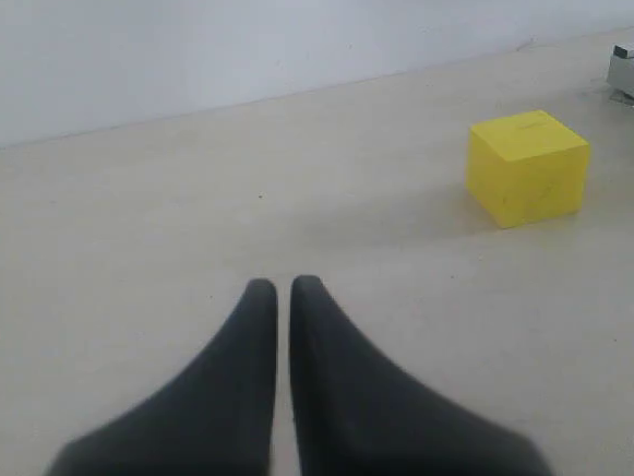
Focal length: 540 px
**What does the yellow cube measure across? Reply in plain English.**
Width-wise, the yellow cube comes in at 90 millimeters.

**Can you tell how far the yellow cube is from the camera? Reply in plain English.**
The estimated depth of the yellow cube from the camera is 366 millimeters.

